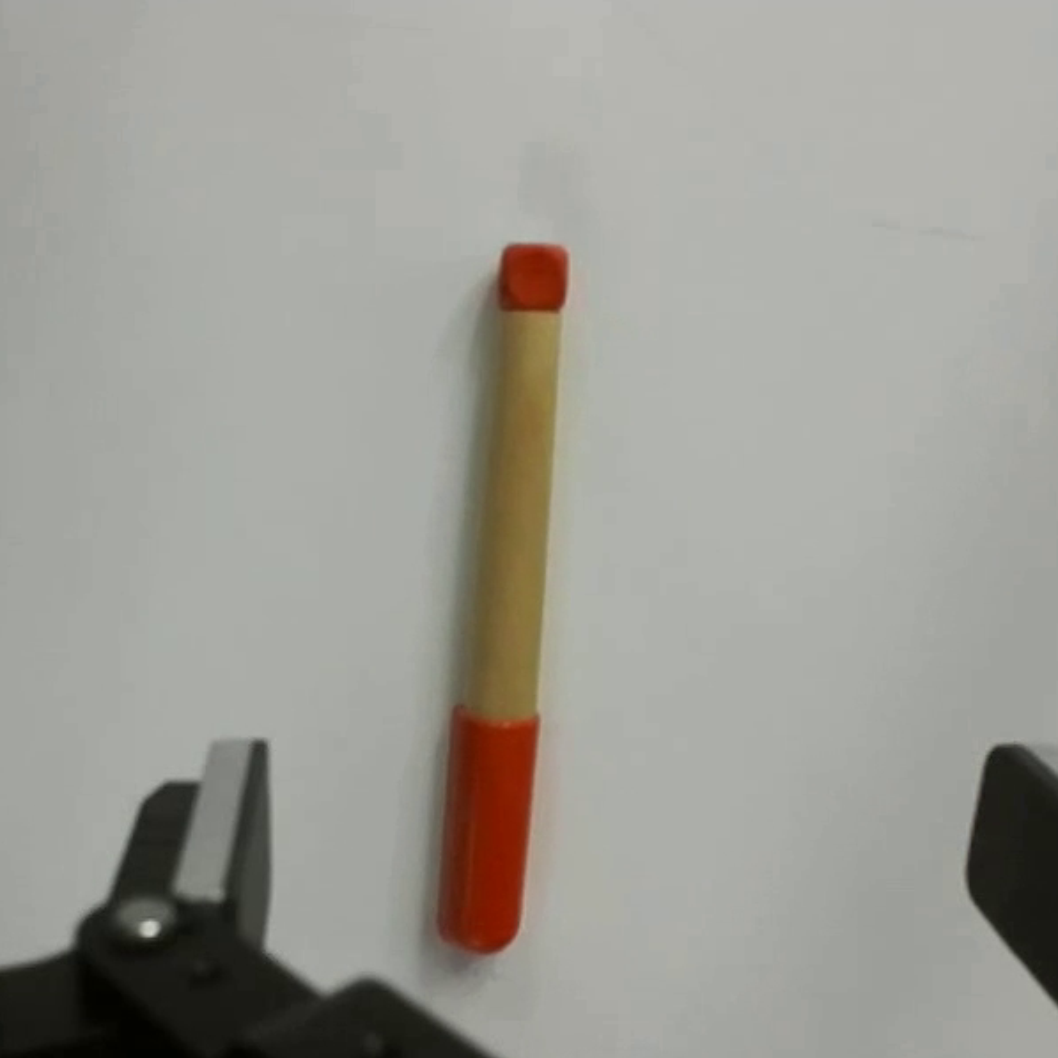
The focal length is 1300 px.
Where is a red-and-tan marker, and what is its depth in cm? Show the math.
Location: (518, 567)
Edges: (474, 952), (539, 244)
Size in pixels = √((539 - 474)² + (952 - 244)²) = 711 px
True size ≈ 13.8 cm
Distance = focal length · true size / size in pixels = 1300 · 13.8 / 711 = 25.2 cm
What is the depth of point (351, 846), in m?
0.277
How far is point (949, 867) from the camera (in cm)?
26.5
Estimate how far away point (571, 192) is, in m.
0.244
